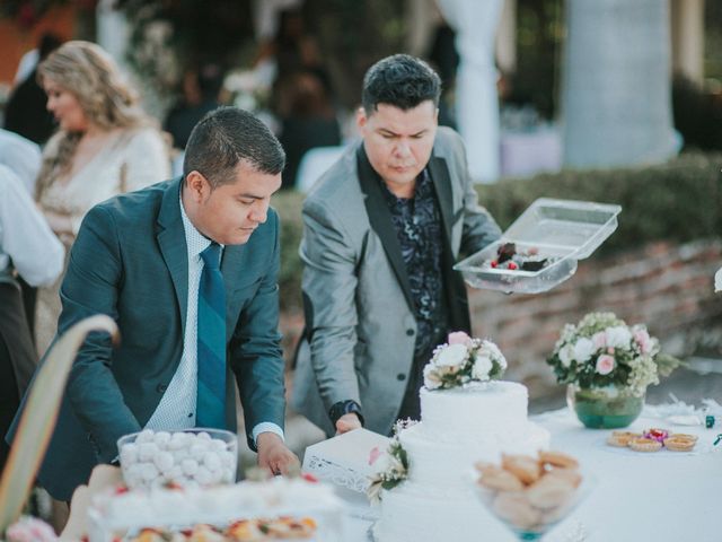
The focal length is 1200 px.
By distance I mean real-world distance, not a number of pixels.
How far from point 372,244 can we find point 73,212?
1.61m

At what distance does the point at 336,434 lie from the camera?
3602 mm

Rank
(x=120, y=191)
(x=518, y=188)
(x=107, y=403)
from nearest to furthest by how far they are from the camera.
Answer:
(x=107, y=403) → (x=120, y=191) → (x=518, y=188)

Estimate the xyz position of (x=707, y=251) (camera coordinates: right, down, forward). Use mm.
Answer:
(2821, -161, 9797)

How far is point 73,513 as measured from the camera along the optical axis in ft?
8.74

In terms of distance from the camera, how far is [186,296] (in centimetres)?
303

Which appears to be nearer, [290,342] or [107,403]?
[107,403]

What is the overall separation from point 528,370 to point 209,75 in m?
2.88

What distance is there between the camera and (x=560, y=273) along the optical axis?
3686 mm

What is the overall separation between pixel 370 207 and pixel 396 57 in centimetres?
48

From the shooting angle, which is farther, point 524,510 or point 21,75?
point 21,75

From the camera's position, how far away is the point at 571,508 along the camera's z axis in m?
2.29

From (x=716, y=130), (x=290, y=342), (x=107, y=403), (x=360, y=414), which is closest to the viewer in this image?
(x=107, y=403)

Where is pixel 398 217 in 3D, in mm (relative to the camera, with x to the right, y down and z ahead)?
(123, -175, 3936)

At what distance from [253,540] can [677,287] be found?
775 centimetres

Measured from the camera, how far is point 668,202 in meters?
9.17

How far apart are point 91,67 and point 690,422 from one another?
2700mm

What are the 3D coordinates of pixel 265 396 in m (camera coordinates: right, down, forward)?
(-0.25, 0.33, 3.16)

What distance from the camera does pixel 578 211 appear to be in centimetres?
399

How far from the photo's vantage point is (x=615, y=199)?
8711mm

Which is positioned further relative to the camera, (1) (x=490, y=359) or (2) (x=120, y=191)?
(2) (x=120, y=191)

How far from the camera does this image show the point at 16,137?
520 cm

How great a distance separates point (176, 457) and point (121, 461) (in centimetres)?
13
